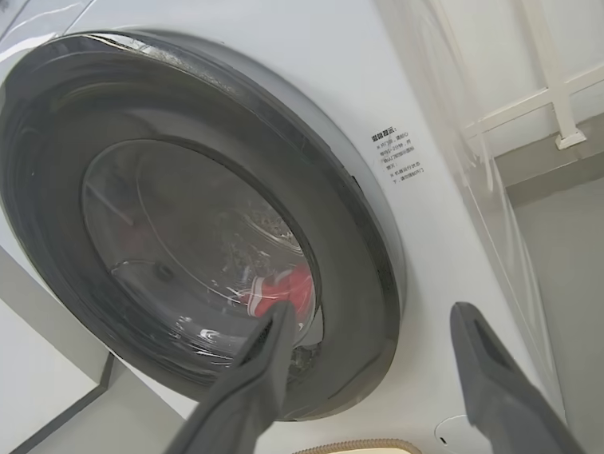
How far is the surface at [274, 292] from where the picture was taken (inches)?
21.5
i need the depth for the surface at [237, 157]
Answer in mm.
344
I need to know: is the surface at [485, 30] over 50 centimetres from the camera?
Yes
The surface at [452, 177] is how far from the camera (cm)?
31.5
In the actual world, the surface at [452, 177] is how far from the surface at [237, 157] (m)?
0.182
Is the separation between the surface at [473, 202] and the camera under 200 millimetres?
No
